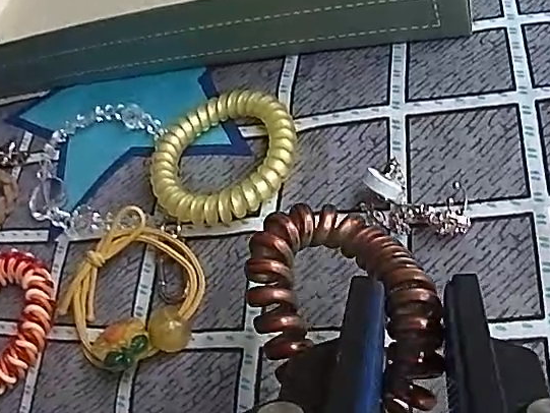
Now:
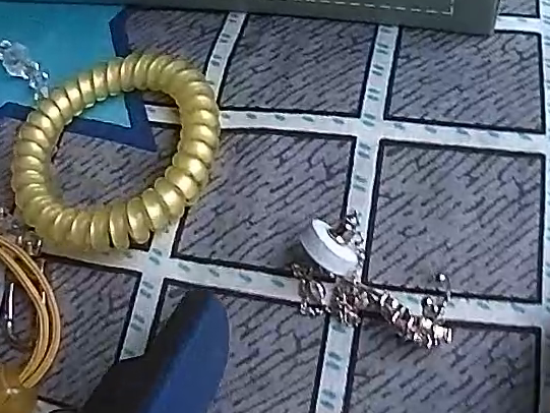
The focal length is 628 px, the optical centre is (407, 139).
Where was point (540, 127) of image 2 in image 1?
[512, 86]
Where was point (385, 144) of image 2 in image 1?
[409, 118]
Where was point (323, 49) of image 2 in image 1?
[357, 67]
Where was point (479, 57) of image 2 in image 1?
[464, 51]
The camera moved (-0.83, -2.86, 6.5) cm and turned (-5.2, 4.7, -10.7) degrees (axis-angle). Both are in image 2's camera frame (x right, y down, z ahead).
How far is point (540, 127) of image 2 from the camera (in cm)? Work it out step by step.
In image 1: (512, 86)
Lens distortion: small
Without the rotation = (512, 86) rotated by (5.2, -4.7, 10.7) degrees = (474, 45)
Disparity in y = 45 - 127 = -82 px
Pixels from centre = 45 - 139 = -94 px
Depth = (focal length * move down - pixels from centre * move ahead) / disparity = (628 * (-2.86) - (-94) * 6.5) / (-82) = (-1796.08 - (-611)) / (-82) = -1185.08 / (-82) = 14.5 cm
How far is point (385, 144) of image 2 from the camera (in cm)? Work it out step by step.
In image 1: (409, 118)
Lens distortion: small
Without the rotation = (409, 118) rotated by (5.2, -4.7, 10.7) degrees = (367, 57)
Disparity in y = 57 - 144 = -87 px
Pixels from centre = 57 - 139 = -82 px
Depth = (focal length * move down - pixels from centre * move ahead) / disparity = (628 * (-2.86) - (-82) * 6.5) / (-87) = (-1796.08 - (-533)) / (-87) = -1263.08 / (-87) = 14.5 cm
